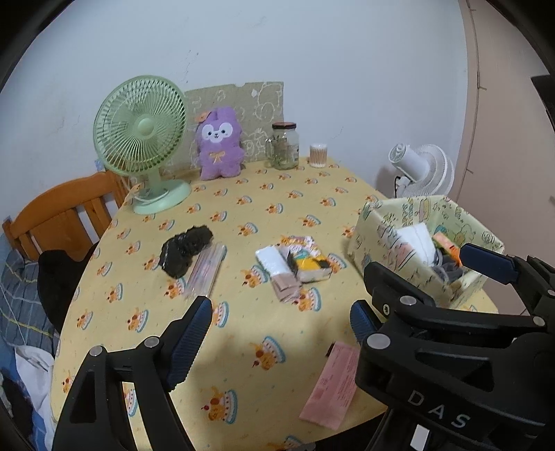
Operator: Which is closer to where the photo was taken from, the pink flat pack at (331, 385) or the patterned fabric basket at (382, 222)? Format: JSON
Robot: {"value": "pink flat pack"}
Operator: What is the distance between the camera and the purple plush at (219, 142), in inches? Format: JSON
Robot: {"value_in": 21.2}
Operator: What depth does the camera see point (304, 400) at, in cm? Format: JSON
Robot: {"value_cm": 16.7}
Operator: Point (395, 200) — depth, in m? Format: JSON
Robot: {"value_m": 0.266}
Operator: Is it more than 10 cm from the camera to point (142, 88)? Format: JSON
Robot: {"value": true}
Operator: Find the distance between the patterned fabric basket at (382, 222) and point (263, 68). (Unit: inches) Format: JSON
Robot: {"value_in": 24.4}
